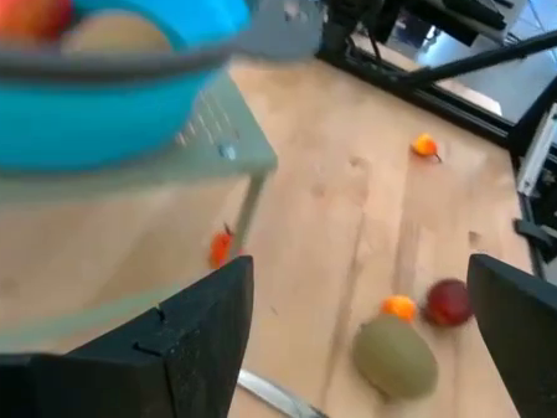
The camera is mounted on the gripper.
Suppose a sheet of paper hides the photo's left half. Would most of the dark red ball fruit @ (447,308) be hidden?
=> no
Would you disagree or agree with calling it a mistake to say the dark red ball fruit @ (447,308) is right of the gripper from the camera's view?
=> disagree
